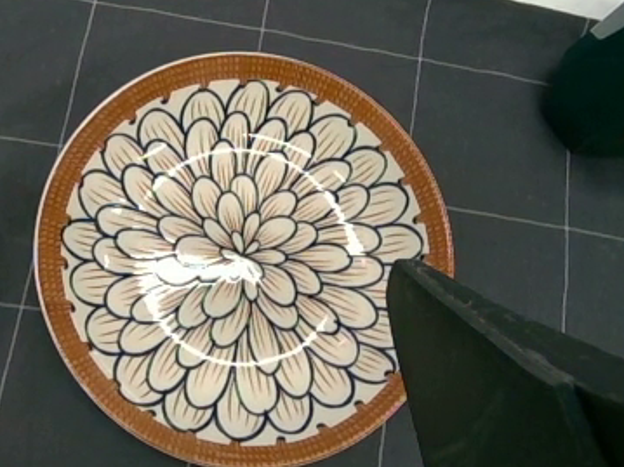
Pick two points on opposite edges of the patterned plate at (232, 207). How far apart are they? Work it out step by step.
Physical span ≈ 20.3 cm
Edges: (167, 451), (309, 66)
Span in pixels = √((309 − 167)² + (451 − 66)²) = 410 px
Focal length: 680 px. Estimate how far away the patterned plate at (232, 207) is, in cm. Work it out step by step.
Distance from the camera = focal length × physical span / span in pixels = 680 × 20.3 / 410 = 33.7 cm
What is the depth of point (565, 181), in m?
0.392
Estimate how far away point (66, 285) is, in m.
0.324
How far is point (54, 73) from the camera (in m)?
0.374
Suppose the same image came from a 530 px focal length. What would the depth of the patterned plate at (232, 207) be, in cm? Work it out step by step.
Distance from the camera = focal length × physical span / span in pixels = 530 × 20.3 / 410 = 26.2 cm
